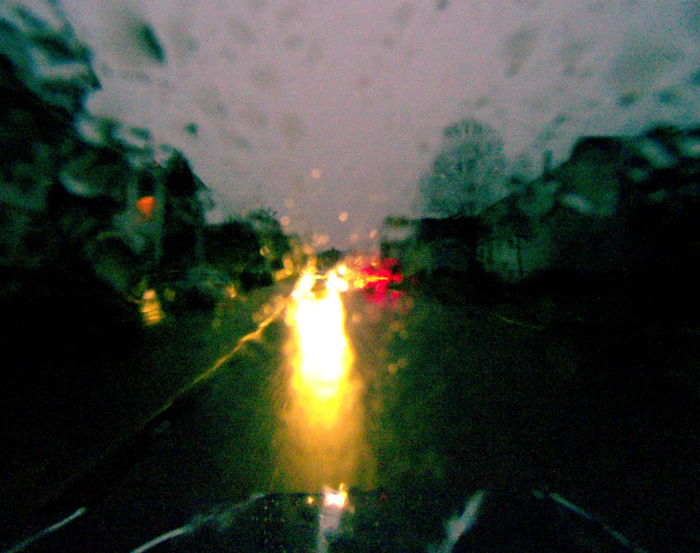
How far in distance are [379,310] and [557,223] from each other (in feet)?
55.7

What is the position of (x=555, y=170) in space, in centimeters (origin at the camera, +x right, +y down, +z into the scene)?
(1493, -766, 3145)

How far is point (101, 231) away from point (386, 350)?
12312 mm

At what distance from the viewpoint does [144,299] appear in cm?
845

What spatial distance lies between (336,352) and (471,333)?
415 cm

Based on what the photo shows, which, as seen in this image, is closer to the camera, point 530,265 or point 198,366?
point 198,366

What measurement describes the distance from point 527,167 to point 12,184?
74.5ft

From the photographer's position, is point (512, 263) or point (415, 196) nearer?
point (415, 196)

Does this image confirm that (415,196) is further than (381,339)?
Yes

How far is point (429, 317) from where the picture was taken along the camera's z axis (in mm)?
14480

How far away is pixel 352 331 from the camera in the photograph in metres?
11.5

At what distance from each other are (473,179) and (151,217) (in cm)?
1982

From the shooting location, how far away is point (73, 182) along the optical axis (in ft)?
48.8

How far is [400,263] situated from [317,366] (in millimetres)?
63319

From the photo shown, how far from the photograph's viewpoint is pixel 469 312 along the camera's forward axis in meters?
17.1

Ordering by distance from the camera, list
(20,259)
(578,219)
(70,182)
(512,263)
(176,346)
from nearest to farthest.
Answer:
1. (176,346)
2. (20,259)
3. (70,182)
4. (578,219)
5. (512,263)

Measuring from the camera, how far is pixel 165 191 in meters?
26.1

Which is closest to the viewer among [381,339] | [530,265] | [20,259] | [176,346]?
[176,346]

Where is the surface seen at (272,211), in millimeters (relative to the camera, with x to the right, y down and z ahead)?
(-5656, -4710, 31214)

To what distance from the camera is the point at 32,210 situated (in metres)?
12.4

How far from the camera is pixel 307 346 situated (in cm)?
950

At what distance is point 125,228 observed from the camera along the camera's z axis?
18393 millimetres

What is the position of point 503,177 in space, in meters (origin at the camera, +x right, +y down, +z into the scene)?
(8.35, -5.34, 23.41)
